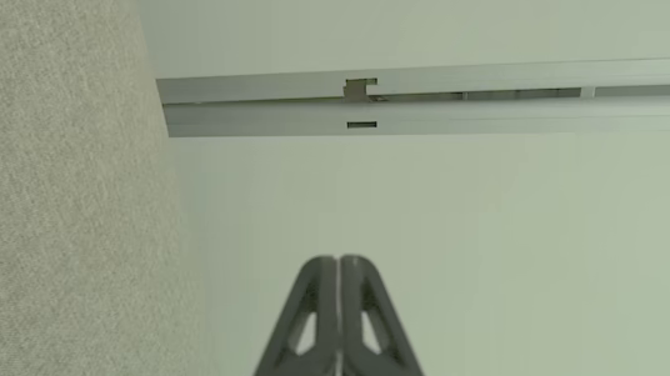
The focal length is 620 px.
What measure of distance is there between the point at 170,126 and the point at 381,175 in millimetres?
262

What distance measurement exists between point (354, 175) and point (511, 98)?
20.2cm

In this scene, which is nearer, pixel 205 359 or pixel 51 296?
pixel 51 296

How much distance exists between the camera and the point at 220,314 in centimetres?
85.9

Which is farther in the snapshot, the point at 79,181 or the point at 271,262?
the point at 271,262

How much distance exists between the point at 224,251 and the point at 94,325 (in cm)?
53.3

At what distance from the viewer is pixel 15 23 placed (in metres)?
0.236

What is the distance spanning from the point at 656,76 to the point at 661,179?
124 millimetres

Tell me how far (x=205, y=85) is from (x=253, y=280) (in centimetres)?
27.6

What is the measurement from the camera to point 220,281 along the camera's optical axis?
835 mm

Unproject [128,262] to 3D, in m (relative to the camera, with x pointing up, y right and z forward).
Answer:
(-0.040, -0.111, 0.322)

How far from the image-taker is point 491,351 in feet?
2.827

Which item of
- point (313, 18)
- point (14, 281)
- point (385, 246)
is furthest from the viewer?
point (385, 246)

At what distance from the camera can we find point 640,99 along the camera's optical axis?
2.269 ft

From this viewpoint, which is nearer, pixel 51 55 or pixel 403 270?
pixel 51 55

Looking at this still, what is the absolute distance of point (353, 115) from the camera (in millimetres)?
717

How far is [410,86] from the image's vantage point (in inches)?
27.39

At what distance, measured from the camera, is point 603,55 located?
66.7 cm

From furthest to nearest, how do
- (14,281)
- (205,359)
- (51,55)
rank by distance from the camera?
(205,359)
(51,55)
(14,281)

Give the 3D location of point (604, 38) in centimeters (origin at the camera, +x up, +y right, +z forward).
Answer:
(15.7, 28.3, 65.9)

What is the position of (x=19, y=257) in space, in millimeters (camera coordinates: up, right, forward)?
(-27, -120, 227)

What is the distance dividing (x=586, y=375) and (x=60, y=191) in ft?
2.668

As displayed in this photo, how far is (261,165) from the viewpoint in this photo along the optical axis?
0.753m
